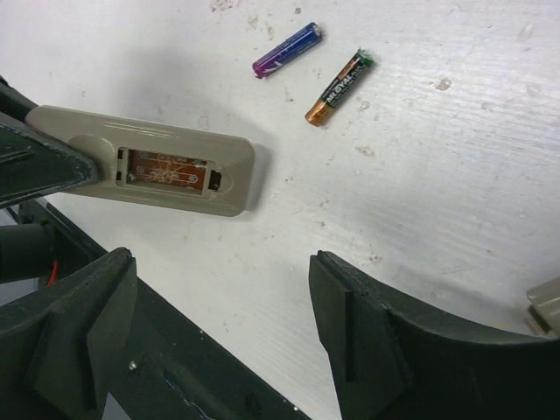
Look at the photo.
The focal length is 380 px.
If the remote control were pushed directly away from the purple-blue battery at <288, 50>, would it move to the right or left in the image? Left
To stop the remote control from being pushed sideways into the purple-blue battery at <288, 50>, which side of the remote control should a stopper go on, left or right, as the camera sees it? Right
